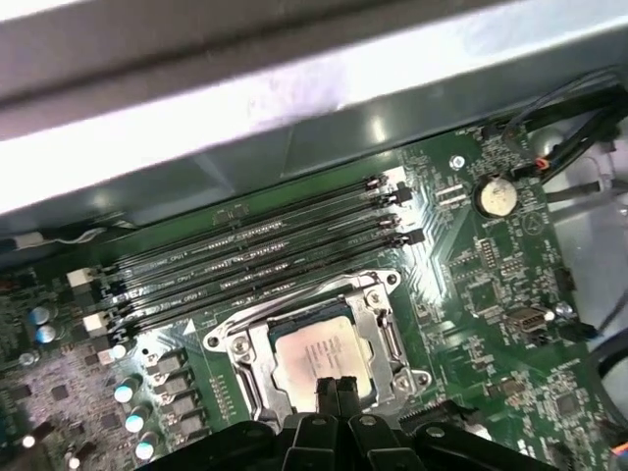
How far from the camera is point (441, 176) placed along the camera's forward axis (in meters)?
0.204

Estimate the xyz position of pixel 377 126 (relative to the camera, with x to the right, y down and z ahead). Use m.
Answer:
(0.023, -0.041, 0.138)

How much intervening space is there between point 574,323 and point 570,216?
64 millimetres

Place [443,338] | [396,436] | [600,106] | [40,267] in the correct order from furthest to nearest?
[600,106]
[443,338]
[40,267]
[396,436]

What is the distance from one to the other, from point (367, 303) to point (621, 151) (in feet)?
0.592

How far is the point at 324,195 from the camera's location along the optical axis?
19.4 cm

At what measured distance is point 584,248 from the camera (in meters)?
0.230

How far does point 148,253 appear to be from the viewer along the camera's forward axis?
186 millimetres

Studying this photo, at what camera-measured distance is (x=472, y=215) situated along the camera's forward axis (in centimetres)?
20.7

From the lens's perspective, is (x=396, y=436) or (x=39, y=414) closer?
(x=396, y=436)

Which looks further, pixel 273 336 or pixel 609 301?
pixel 609 301

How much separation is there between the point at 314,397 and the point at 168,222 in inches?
4.39

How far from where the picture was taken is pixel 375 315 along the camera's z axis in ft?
0.639

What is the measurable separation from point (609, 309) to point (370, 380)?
159mm

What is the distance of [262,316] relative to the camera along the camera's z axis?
19.0 centimetres

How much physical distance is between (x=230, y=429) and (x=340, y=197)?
0.405 ft

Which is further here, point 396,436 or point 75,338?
point 75,338

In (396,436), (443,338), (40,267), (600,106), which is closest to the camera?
(396,436)

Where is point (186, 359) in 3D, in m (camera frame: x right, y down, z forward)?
(-0.062, 0.058, 0.191)

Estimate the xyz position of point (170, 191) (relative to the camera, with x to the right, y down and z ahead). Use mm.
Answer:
(-51, -18, 140)

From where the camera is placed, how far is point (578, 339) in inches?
8.01

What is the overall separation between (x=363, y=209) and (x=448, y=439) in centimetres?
11.8

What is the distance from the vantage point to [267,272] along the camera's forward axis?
0.193 m
